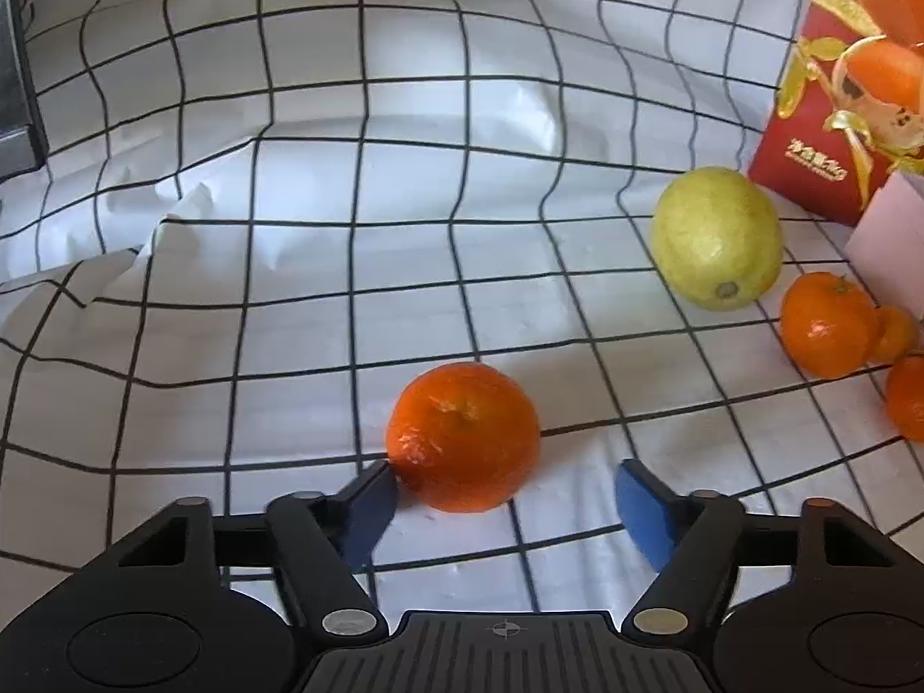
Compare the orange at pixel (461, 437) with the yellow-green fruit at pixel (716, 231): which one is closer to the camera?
orange
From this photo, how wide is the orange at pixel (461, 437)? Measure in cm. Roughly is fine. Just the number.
4
